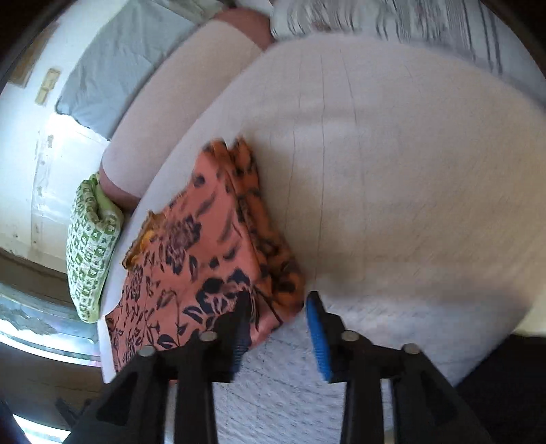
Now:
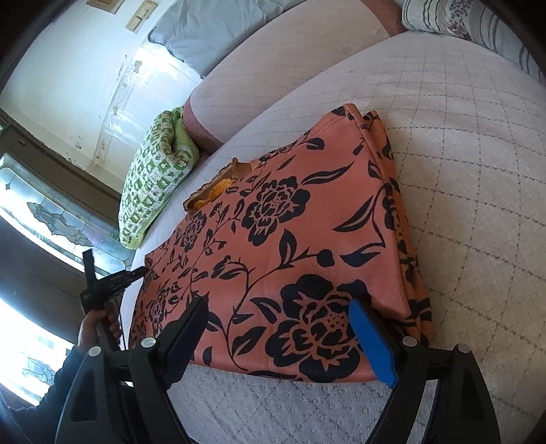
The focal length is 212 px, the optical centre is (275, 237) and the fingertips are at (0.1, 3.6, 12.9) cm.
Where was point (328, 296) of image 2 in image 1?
[222, 289]
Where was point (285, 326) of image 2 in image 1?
[209, 321]
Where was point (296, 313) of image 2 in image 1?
[210, 309]
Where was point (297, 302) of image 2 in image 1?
[206, 301]
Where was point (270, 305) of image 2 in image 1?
[194, 310]
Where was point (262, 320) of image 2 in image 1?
[195, 324]
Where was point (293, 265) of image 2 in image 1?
[198, 276]
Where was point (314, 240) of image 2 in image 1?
[206, 254]
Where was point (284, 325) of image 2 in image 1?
[208, 321]
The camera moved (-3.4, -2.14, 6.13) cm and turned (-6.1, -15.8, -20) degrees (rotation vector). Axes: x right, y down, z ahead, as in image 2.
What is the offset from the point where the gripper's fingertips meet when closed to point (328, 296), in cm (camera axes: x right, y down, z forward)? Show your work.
Same point in image 1: (222, 289)
Lens distortion: too large to triangulate
Depth ~ 11.7 cm
Right of the camera ~ 3.1 cm
Down from the camera ~ 3.5 cm
Offset = (right, down, depth) - fingertips = (3.1, 3.5, 11.7) - (0.1, 3.6, 12.9) = (3.0, -0.1, -1.2) cm
Between the fingers? maybe
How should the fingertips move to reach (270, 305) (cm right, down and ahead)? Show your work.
Same point in image 1: (194, 310)
Lens distortion: small
Without the rotation = (194, 310) rotated by (6.1, 15.8, 20) degrees = (242, 262)
Disparity in y = 262 - 305 = -43 px
Pixels from centre = 262 - 237 = 25 px
Depth = (focal length * move down - pixels from centre * move ahead) / disparity = (212 * (-2.14) - 25 * 6.13) / (-43) = (-453.68 - 153.25) / (-43) = -606.93 / (-43) = 14.1 cm
Right of the camera ~ -0.4 cm
Down from the camera ~ 4.7 cm
Offset = (right, down, depth) - fingertips = (-0.4, 4.7, 14.1) - (0.1, 3.6, 12.9) = (-0.5, 1.1, 1.2) cm
Between the fingers? maybe
